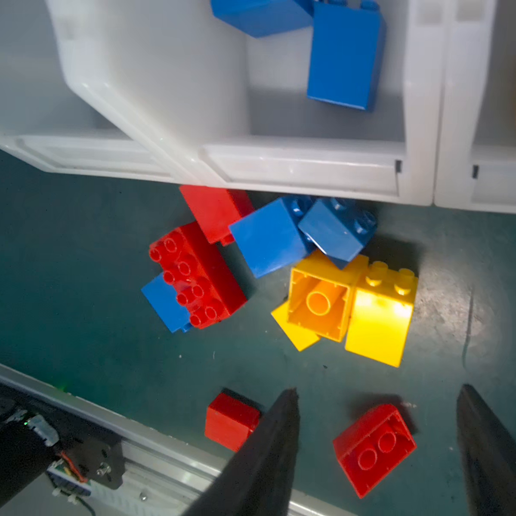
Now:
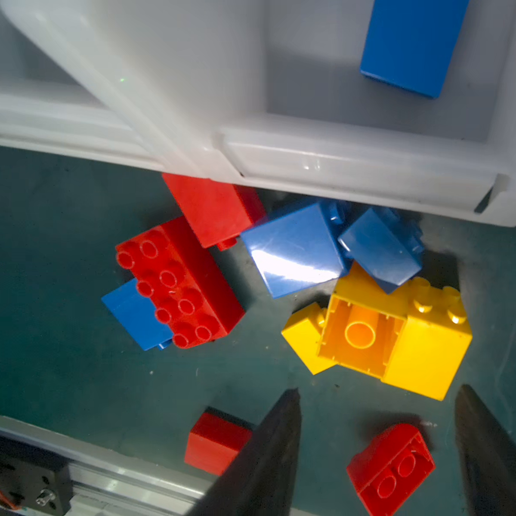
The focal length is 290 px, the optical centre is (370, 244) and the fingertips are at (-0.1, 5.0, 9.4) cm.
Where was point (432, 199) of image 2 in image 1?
[362, 187]
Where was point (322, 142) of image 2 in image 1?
[271, 148]
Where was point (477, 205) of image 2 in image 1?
[395, 189]
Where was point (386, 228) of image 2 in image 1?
[331, 213]
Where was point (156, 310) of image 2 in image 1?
[176, 294]
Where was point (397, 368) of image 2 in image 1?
[355, 334]
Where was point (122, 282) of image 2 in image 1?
[155, 276]
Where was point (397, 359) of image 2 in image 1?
[354, 327]
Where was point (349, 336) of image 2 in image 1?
[310, 305]
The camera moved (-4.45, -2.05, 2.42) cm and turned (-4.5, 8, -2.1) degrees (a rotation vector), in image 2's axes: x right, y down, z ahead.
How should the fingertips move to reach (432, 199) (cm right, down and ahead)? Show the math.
Same point in image 1: (362, 187)
Lens distortion: small
Without the rotation = (362, 187) rotated by (4.5, -8, 2.1) degrees = (323, 161)
Disparity in x = 323 - 432 = -109 px
Pixels from centre = 323 - 370 = -47 px
Depth = (focal length × move right - pixels from centre × move ahead) / disparity = (290 × (-4.45) - (-47) × 2.42) / (-109) = (-1290.5 - (-113.74)) / (-109) = -1176.76 / (-109) = 10.8 cm
Right of the camera ≈ 2.3 cm
Down from the camera ≈ -1.5 cm
From the fingertips = (right, down, depth) - fingertips = (2.3, -1.5, 10.8) - (-0.1, 5.0, 9.4) = (2.4, -6.5, 1.4) cm
Between the fingers? no
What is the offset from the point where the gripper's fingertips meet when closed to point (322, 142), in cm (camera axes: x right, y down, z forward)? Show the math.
Same point in image 1: (271, 148)
Lens distortion: small
Without the rotation = (271, 148) rotated by (4.5, -8, 2.1) degrees = (224, 110)
Disparity in x = 224 - 322 = -98 px
Pixels from centre = 224 - 370 = -146 px
Depth = (focal length × move right - pixels from centre × move ahead) / disparity = (290 × (-4.45) - (-146) × 2.42) / (-98) = (-1290.5 - (-353.32)) / (-98) = -937.18 / (-98) = 9.6 cm
Right of the camera ≈ -1.6 cm
Down from the camera ≈ -3.1 cm
From the fingertips = (right, down, depth) - fingertips = (-1.6, -3.1, 9.6) - (-0.1, 5.0, 9.4) = (-1.5, -8.1, 0.2) cm
Between the fingers? no
